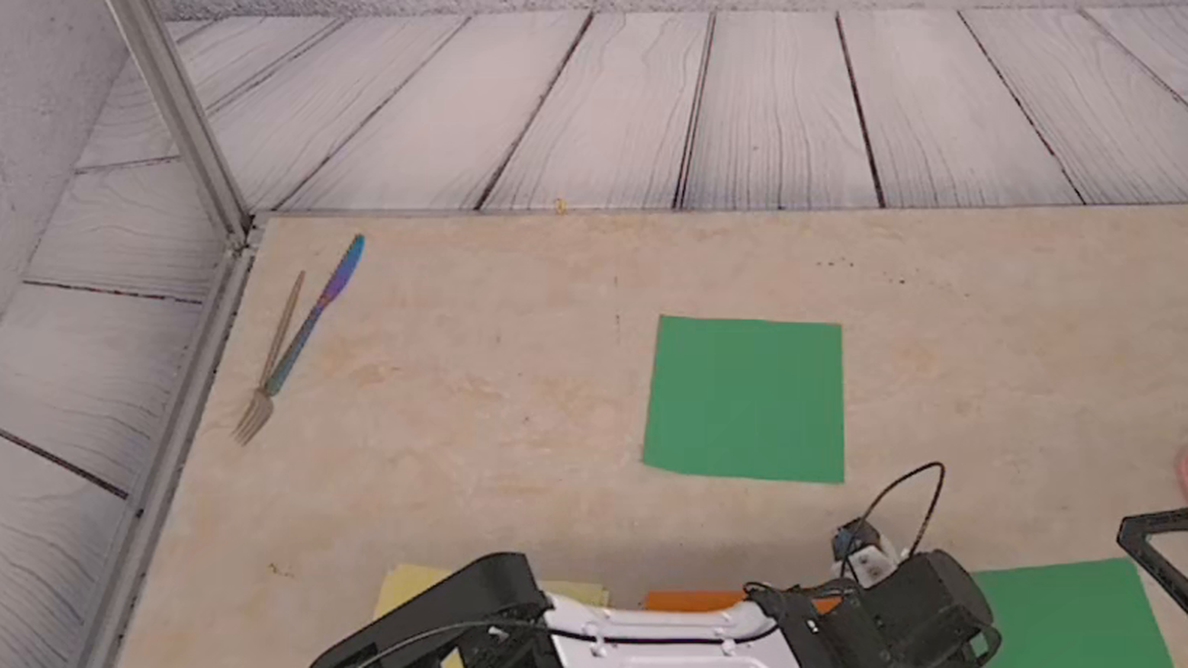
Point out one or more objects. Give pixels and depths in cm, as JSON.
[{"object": "blue purple pen", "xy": [350, 257], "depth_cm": 121.0}]
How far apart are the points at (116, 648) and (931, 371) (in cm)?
78.0
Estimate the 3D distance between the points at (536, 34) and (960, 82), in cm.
44.1
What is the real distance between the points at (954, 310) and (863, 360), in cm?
11.8
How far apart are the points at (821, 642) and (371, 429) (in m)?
0.561
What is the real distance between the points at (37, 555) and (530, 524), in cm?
40.5
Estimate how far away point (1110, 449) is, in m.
1.034
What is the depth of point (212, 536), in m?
0.986
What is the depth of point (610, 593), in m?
0.946
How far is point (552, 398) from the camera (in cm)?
107.4
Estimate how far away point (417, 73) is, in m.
1.135
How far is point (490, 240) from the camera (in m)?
1.228
